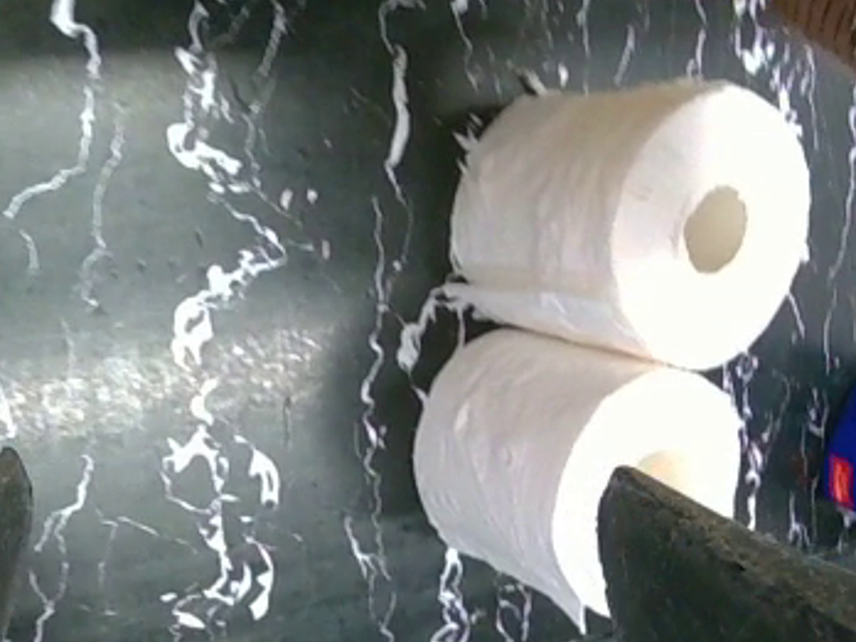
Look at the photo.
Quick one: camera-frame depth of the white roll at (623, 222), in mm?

About 352 millimeters.

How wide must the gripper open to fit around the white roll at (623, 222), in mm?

About 144 millimeters.

